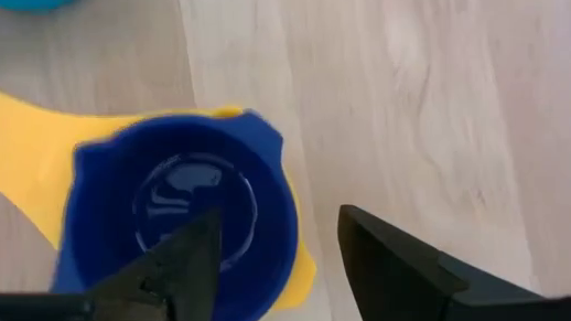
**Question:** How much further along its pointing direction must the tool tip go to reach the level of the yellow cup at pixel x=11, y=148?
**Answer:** About 6.0cm

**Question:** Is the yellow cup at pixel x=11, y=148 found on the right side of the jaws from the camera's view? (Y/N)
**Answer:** N

